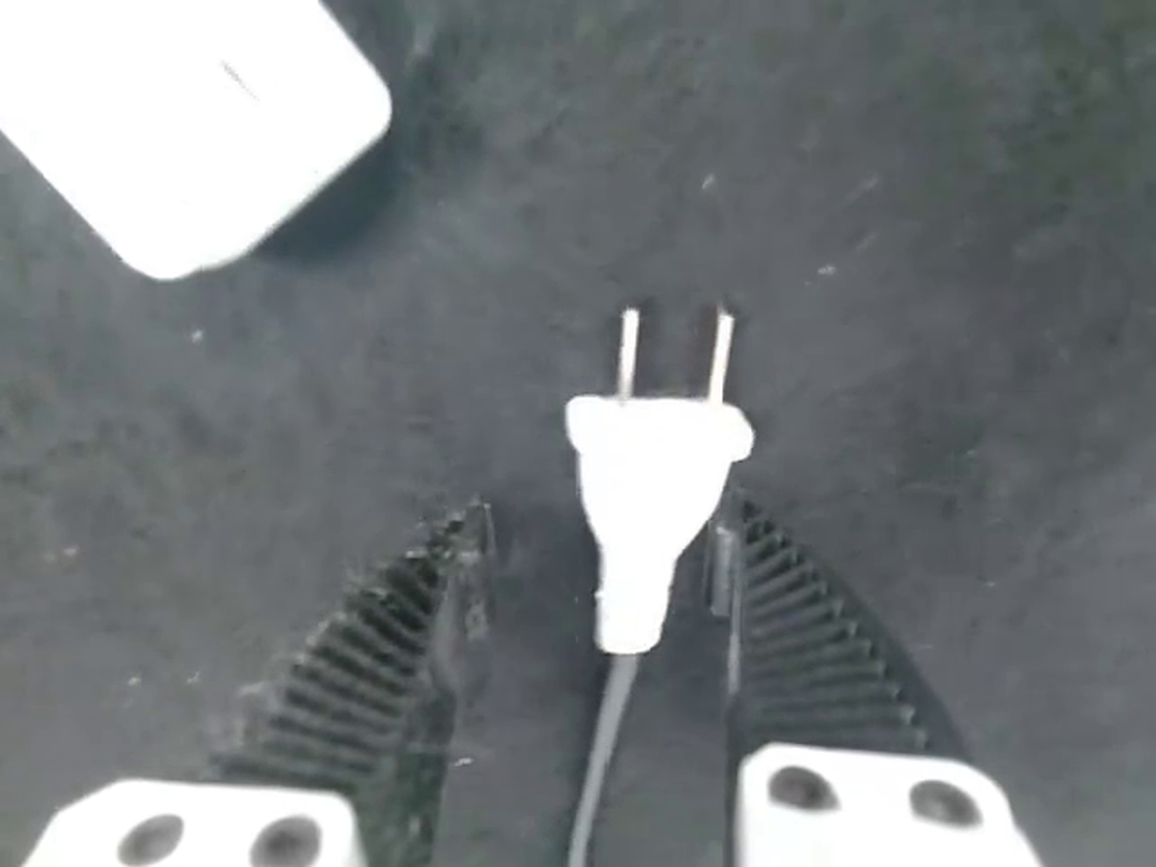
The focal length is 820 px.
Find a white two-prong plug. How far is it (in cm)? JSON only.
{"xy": [656, 456], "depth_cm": 11.0}
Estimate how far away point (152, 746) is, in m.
0.130
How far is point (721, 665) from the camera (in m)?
0.139
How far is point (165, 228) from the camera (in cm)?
8.7
